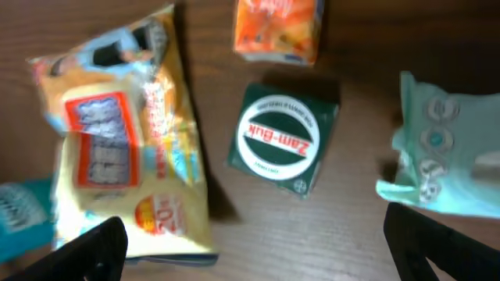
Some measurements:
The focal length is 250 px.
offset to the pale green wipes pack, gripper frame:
right by 3.8 inches, up by 0.8 inches and forward by 1.6 inches
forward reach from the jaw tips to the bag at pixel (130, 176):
3.6 inches
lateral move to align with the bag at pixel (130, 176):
left by 3.5 inches
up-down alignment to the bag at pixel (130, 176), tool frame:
down by 1.4 inches
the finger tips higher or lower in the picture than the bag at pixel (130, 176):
lower
